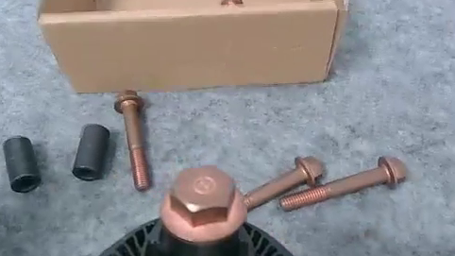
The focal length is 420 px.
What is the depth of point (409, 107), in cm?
29.3
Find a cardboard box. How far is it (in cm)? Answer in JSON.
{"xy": [134, 16], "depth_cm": 25.6}
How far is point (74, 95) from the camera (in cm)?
31.8
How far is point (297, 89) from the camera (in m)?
0.309
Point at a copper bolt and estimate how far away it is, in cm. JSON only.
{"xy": [390, 172], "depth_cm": 25.2}
